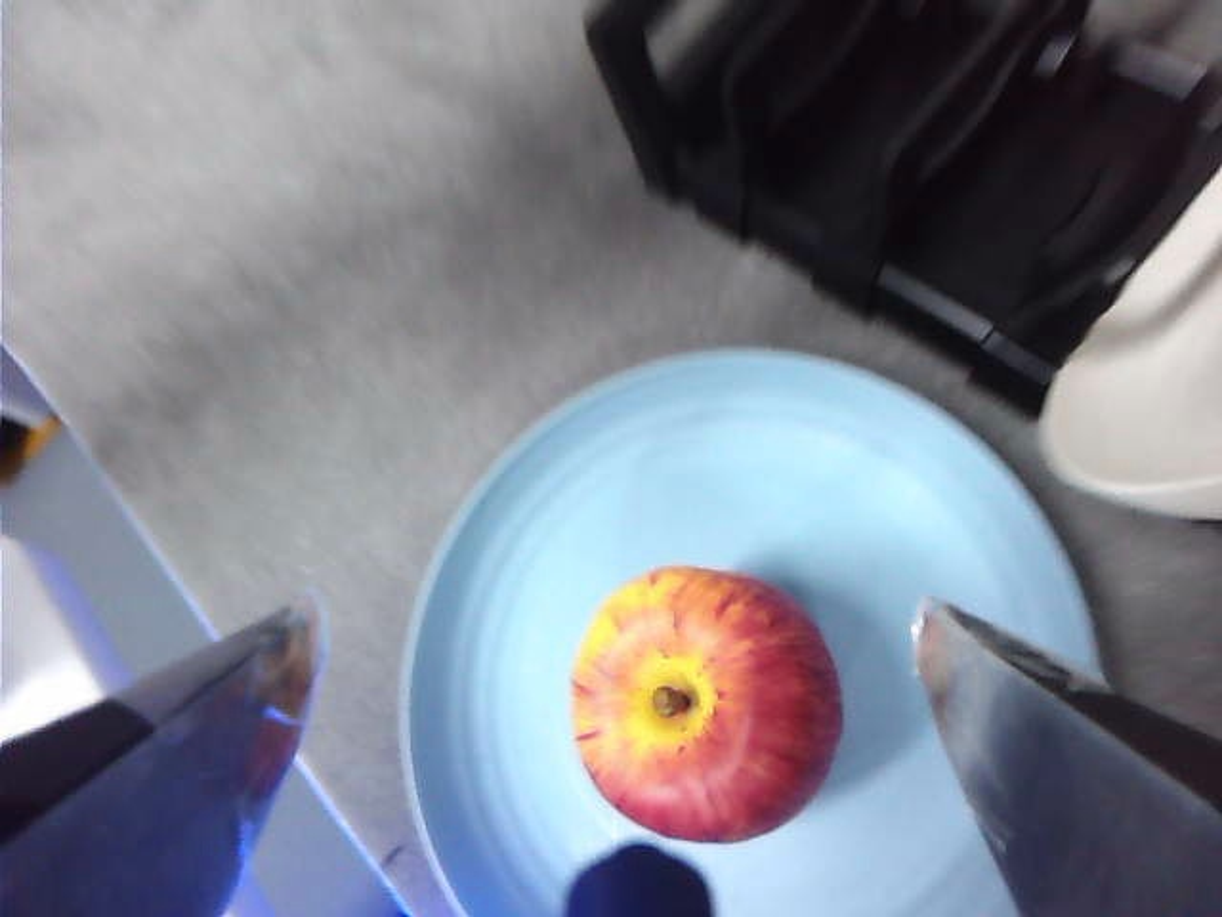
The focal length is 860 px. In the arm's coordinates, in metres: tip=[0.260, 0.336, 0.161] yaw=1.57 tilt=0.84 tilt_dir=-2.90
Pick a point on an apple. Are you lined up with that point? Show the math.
Apple: at (707, 702)
Where the gripper would land if lowered straight down: (706, 702)
Offset right in the image ≈ 0.001 m
Offset up in the image ≈ 0.000 m
Image right, in the arm's axes = (cos(yaw), sin(yaw)) = (cos(1.57), sin(1.57)) = (0.001, 1.000)
Image up, in the arm's axes = (-sin(yaw), cos(yaw)) = (-1.000, 0.001)
Move = offset right × image right + offset up × image up = 0.001 × (0.001, 1.000) + 0.000 × (-1.000, 0.001) = (0.000, 0.001) m
Goal = tip + move = (0.260, 0.336) + (0.000, 0.001) = (0.260, 0.337) m
Distance to move = √(0.000² + 0.001²) = 0.001 m
Lined up (within 0.02 m)? 0.001 < 0.02, so yes
